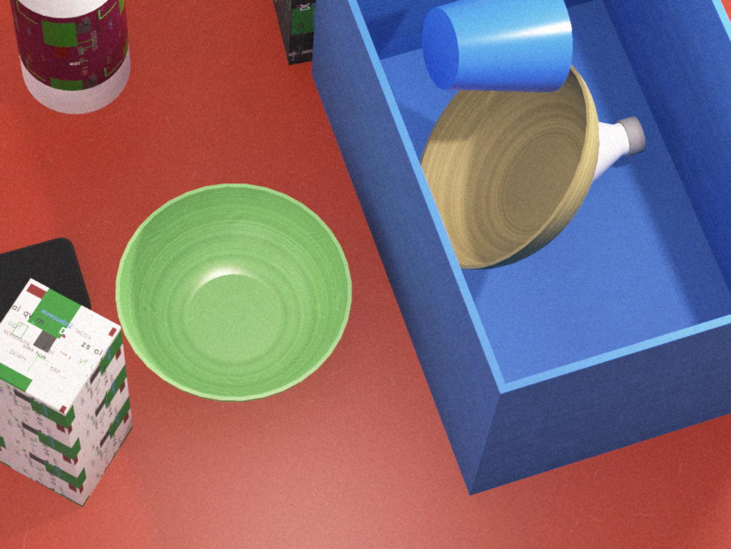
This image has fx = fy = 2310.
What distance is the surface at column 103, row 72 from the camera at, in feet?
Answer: 6.0
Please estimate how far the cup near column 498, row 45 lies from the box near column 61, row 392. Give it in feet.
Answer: 1.3
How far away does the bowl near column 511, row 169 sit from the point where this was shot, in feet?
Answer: 5.8
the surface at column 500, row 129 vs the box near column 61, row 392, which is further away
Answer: surface at column 500, row 129
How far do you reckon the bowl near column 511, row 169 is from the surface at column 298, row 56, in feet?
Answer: 0.7
